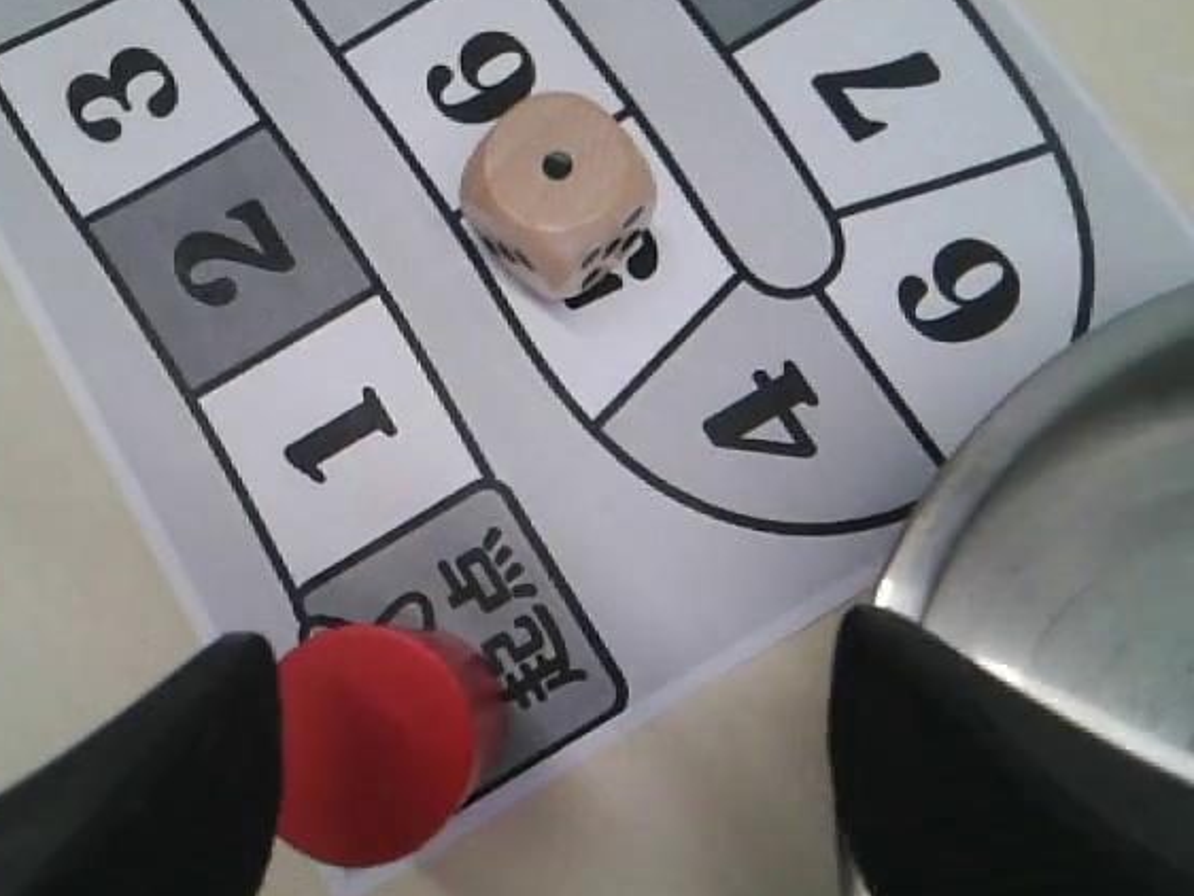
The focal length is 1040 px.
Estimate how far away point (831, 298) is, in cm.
21.5
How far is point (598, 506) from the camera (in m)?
0.21
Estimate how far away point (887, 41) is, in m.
0.22
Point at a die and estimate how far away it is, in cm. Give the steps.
Location: (559, 185)
Endpoints: (492, 127), (623, 258)
Size in pixels = sqrt((623 - 492)^2 + (258 - 127)^2) = 185 px
Physical size ≈ 3.7 cm
Depth = focal length * physical size / size in pixels = 1040 * 3.7 / 185 = 20.8 cm
